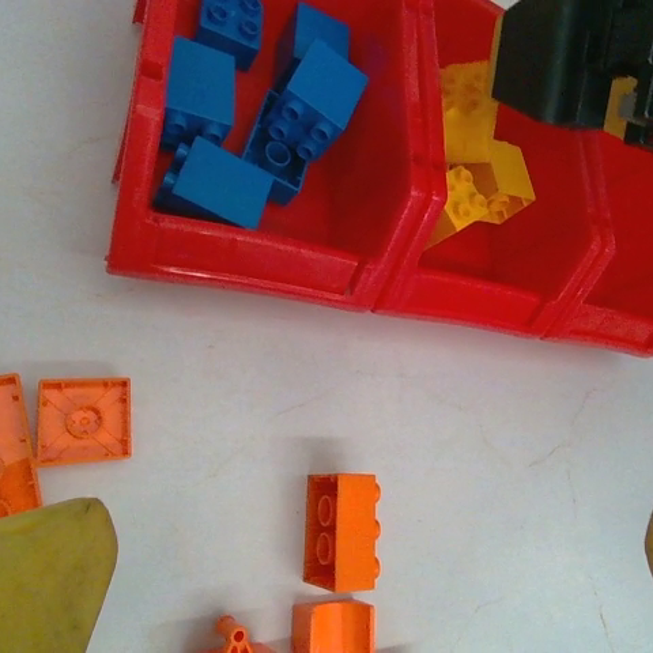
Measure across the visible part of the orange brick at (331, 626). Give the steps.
Physical size ~ 3.6 cm
Edge pixels: (293, 626), (374, 626)
Size in the image = 374 - 293 = 81 px
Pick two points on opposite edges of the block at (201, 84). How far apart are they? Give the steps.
Physical size ~ 4.3 cm
Edge pixels: (196, 137), (206, 46)
Size in the image = sqrt((206 - 196)**2 + (137 - 46)**2) = 92 px
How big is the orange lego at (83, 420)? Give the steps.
Physical size ~ 3.1 cm
Edge pixels: (83, 380), (83, 461)
Size in the image = 461 - 380 = 81 px
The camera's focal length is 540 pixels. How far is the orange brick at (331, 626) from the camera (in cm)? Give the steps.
Distance from the camera = focal length * physical size / size in the image = 540 * 3.6 / 81 = 24.0 cm
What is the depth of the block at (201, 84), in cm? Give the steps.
Distance from the camera = focal length * physical size / size in the image = 540 * 4.3 / 92 = 25.2 cm
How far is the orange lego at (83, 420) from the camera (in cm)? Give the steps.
Distance from the camera = focal length * physical size / size in the image = 540 * 3.1 / 81 = 20.7 cm
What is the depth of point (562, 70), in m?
0.215
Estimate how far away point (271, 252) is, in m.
0.227
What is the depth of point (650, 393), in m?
0.421
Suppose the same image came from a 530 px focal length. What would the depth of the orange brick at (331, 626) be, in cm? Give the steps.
Distance from the camera = focal length * physical size / size in the image = 530 * 3.6 / 81 = 23.6 cm
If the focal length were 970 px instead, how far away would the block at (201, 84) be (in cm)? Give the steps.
Distance from the camera = focal length * physical size / size in the image = 970 * 4.3 / 92 = 45.3 cm
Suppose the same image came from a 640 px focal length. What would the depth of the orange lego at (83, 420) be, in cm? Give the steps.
Distance from the camera = focal length * physical size / size in the image = 640 * 3.1 / 81 = 24.5 cm
